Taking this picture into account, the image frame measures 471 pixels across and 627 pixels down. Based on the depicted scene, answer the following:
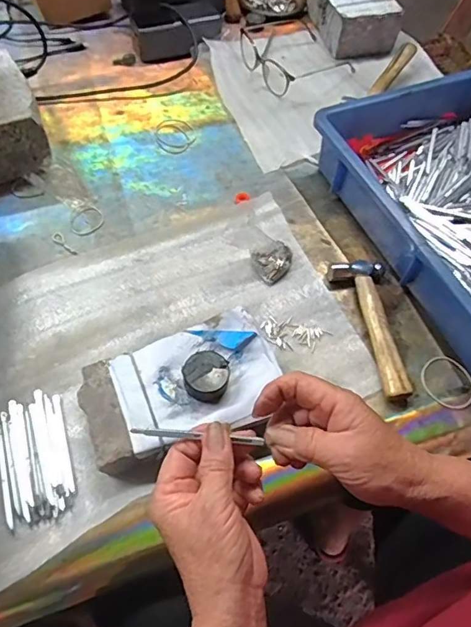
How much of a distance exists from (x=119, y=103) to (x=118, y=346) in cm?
37.0

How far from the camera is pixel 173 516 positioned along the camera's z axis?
0.299 metres

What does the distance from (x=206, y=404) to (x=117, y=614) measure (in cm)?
19.8

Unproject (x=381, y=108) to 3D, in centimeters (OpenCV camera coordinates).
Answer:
(17.5, -24.6, 58.1)

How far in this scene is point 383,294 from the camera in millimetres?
525

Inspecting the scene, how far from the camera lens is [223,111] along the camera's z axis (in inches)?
25.99

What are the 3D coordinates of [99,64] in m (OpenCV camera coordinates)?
(-0.193, -0.354, 0.684)

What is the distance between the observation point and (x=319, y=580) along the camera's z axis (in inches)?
33.14

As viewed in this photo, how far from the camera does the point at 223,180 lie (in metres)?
0.599

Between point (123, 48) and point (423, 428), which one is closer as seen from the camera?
point (423, 428)

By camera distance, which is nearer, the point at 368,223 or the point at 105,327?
the point at 105,327

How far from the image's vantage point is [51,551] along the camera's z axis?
0.372 meters

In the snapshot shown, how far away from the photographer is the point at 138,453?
1.271 ft

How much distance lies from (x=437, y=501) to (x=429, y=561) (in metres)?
0.207

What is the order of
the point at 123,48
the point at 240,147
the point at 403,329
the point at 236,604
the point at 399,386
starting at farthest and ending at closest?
the point at 123,48, the point at 240,147, the point at 403,329, the point at 399,386, the point at 236,604

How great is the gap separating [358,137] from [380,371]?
307 mm

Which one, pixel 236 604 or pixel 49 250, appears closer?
pixel 236 604

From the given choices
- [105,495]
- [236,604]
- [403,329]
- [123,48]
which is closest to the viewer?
[236,604]

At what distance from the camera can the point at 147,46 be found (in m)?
0.688

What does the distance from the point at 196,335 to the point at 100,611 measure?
0.251m

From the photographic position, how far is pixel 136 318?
476 mm

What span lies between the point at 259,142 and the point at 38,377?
39.4 centimetres

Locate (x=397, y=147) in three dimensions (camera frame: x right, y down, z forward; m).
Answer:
(0.208, -0.213, 0.623)
